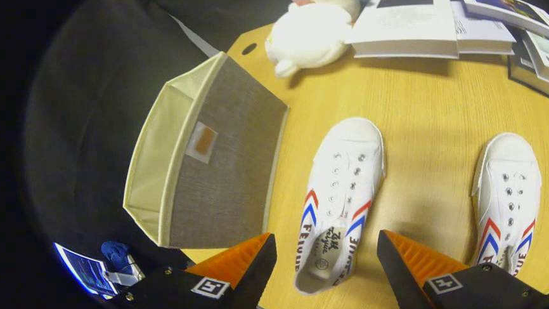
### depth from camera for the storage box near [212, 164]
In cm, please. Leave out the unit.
23.7

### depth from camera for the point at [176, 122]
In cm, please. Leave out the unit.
38.2

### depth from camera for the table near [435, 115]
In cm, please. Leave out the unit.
21.6

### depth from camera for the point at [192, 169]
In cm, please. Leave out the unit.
21.5

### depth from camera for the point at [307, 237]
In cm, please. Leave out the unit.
20.7

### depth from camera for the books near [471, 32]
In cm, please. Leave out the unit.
14.5

